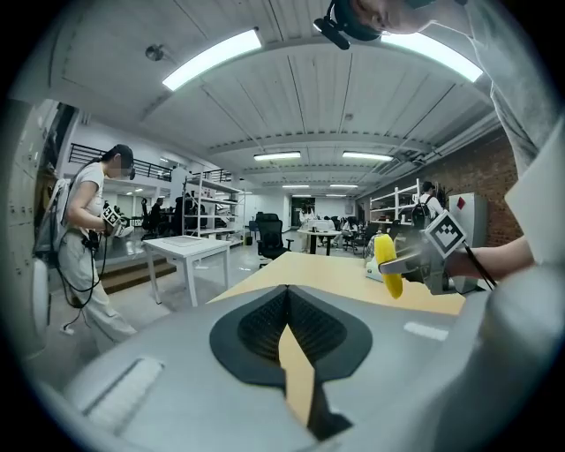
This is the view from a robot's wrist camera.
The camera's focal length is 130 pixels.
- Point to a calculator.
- no calculator in this image
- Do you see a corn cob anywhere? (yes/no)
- yes
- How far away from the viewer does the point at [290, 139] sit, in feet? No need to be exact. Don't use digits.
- eight feet
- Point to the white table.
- [187, 252]
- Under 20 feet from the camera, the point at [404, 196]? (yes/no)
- yes
